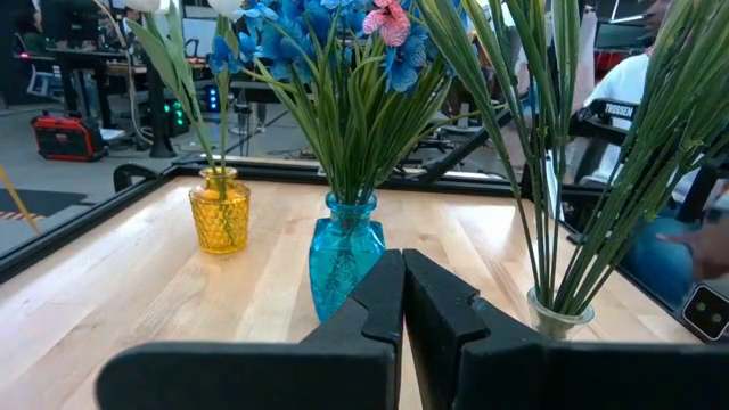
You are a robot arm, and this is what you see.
<question>Estimate the real-world distance between the point at (485, 296) and the point at (49, 306). Reply in plain English.</question>
<answer>My estimate is 0.453 m.</answer>
<question>Order the point at (239, 377) and the point at (321, 18) by distance to the camera: which is closest? Reply in plain English.</question>
<answer>Closer: the point at (239, 377)</answer>
<question>The point at (288, 42) vs the point at (327, 208): is the first one nearer the camera?</question>
<answer>Yes.</answer>
